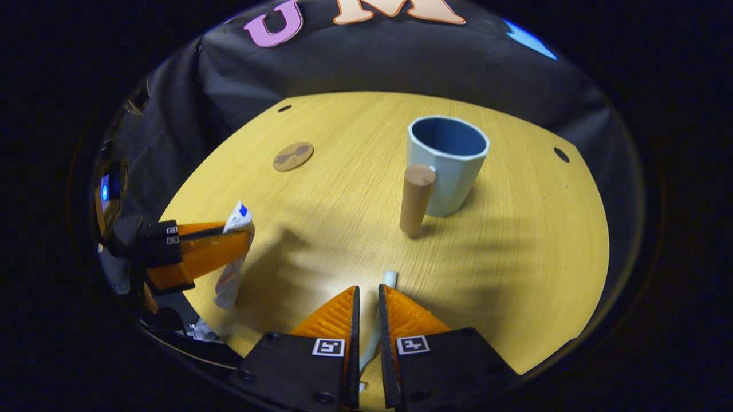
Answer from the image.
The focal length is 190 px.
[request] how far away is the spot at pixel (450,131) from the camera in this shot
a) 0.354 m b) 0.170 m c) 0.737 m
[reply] b) 0.170 m
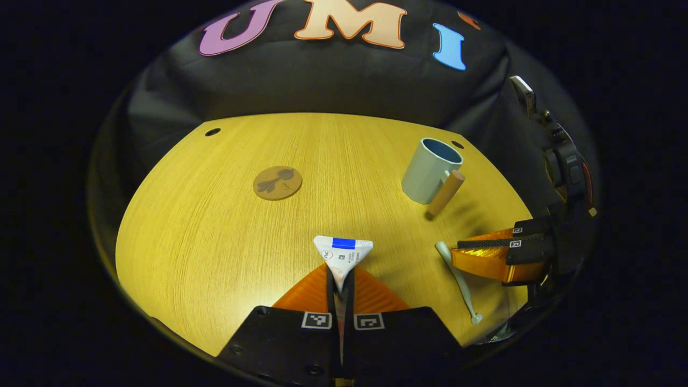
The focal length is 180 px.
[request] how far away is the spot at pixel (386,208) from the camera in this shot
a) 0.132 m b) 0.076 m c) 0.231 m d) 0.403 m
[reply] c) 0.231 m
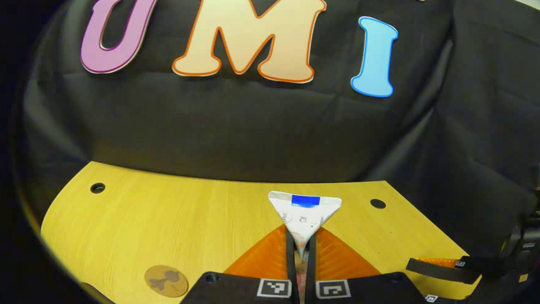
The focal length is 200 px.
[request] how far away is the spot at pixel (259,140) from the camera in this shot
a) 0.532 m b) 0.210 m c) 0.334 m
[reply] a) 0.532 m
